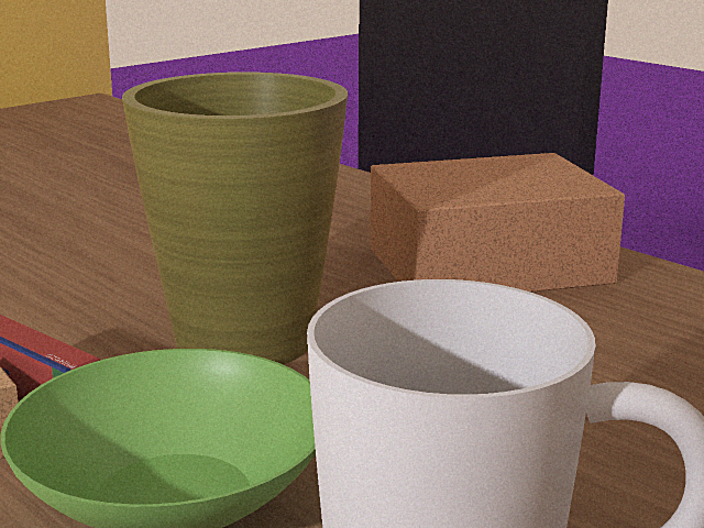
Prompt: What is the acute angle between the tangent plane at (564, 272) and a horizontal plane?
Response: 90°

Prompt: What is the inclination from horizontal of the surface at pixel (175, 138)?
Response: 84°

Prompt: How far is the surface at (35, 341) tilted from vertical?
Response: 90°

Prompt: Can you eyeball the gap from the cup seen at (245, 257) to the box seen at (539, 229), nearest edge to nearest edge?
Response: 5.2 cm

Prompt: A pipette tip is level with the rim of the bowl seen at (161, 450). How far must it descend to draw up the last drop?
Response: 2.9 cm

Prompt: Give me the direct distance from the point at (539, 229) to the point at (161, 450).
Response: 23.0 cm

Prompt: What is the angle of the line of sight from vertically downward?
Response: 69°

